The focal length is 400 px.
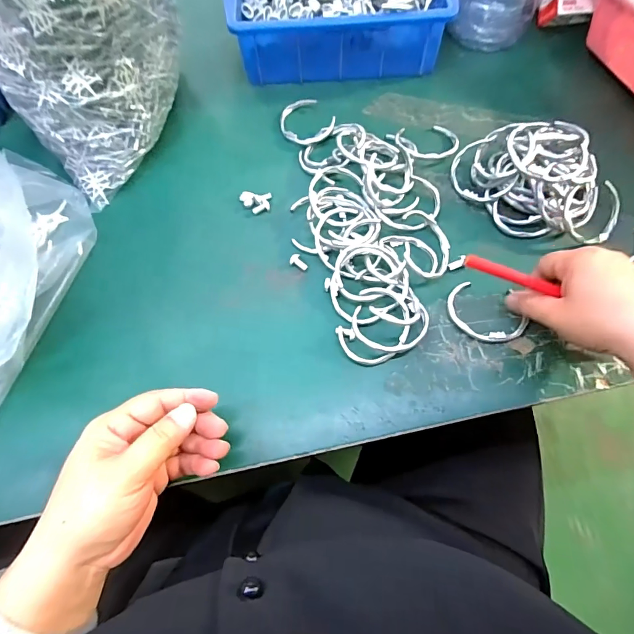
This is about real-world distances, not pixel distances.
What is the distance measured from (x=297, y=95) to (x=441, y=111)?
0.17 meters

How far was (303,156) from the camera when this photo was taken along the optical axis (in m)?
0.42

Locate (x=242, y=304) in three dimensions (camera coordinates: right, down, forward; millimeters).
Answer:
(-70, -11, 368)

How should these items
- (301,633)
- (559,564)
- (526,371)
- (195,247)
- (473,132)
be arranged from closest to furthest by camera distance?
(301,633), (526,371), (195,247), (473,132), (559,564)

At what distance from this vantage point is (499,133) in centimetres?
39.3

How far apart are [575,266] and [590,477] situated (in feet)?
3.03

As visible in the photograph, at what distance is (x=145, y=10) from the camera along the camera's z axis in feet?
1.11

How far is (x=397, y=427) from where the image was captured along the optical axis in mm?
317

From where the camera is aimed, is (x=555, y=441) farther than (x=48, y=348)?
Yes

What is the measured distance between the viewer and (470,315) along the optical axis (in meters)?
0.35

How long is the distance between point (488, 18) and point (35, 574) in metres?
0.66

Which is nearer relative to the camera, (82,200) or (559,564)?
(82,200)

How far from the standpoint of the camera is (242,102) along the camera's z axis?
18.07 inches

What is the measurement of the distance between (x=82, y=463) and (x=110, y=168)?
0.30m

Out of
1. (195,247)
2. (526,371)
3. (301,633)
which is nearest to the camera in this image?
(301,633)

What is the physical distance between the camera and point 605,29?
0.43 metres

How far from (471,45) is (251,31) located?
0.27m

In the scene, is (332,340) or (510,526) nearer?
(332,340)

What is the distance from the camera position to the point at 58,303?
362mm

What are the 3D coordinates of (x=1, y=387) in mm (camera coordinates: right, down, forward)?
(-264, 59, 332)

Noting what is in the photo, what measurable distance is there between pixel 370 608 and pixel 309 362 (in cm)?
19.3

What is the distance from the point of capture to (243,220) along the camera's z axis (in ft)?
1.30

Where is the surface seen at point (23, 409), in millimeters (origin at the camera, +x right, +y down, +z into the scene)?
(-244, 77, 330)
